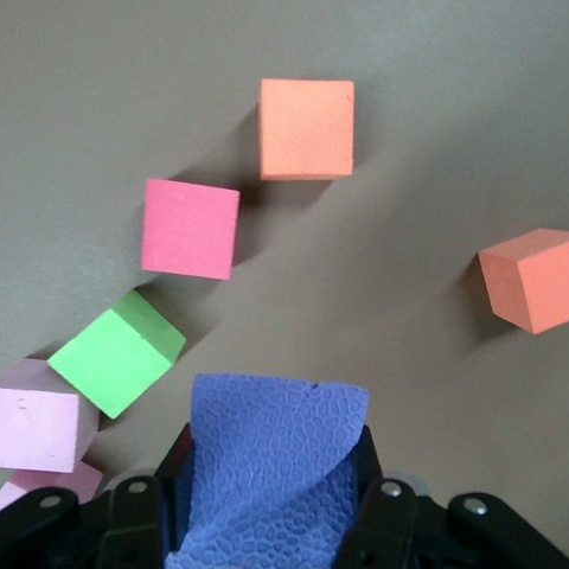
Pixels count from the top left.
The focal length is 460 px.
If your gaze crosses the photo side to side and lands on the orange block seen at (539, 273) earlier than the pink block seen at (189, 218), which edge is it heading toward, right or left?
Left
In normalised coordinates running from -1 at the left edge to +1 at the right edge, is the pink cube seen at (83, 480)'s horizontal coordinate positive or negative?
Negative
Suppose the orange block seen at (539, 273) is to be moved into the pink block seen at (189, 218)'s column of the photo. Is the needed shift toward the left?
Yes
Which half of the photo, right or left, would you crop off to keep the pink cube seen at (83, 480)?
Right
